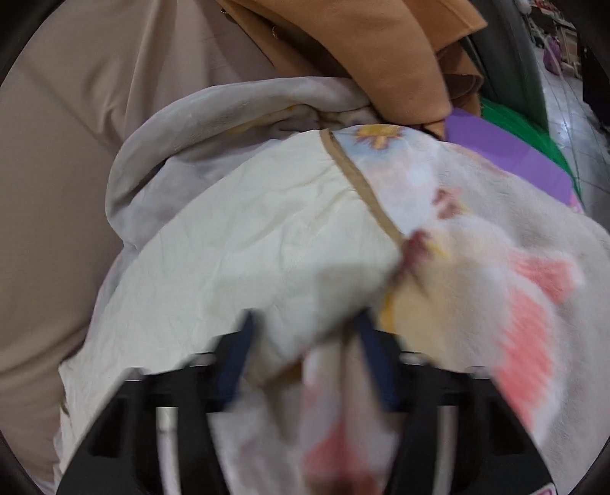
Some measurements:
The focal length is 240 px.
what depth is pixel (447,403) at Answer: Maybe 2.1 inches.
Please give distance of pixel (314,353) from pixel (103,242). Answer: roughly 15.2 inches
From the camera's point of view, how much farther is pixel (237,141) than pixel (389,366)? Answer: Roughly 4.1 inches.
